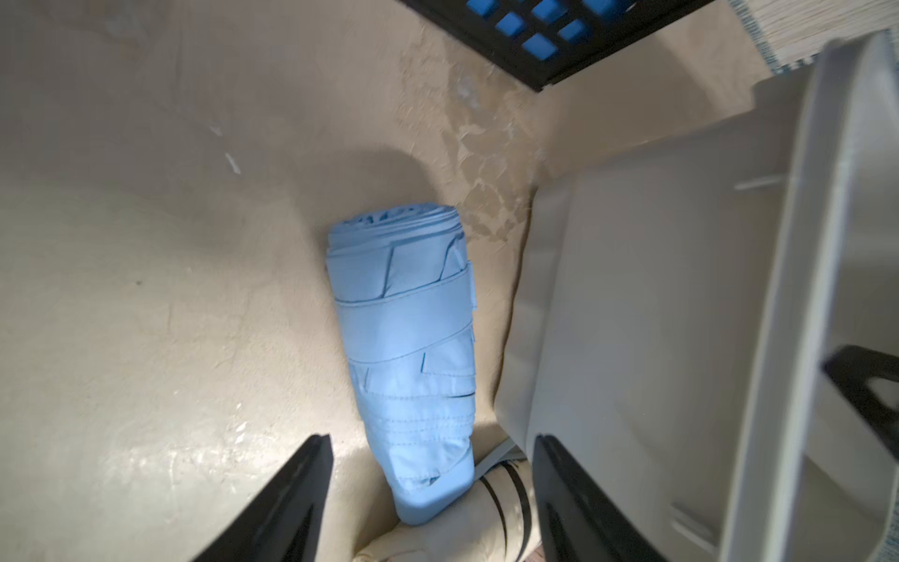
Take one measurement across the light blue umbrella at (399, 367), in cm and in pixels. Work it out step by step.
Physical size ≈ 6.2 cm
Endpoints: (351, 378), (473, 353)
Size in pixels = √((473 - 351)² + (378 - 353)²) = 125 px
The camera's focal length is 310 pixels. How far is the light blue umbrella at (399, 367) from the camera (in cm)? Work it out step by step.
Depth = focal length × physical size / size in pixels = 310 × 6.2 / 125 = 15.4 cm
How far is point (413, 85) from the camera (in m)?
0.177
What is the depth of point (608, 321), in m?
0.156
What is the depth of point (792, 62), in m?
0.429
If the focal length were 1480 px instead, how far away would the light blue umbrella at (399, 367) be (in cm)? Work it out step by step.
Depth = focal length × physical size / size in pixels = 1480 × 6.2 / 125 = 73.4 cm
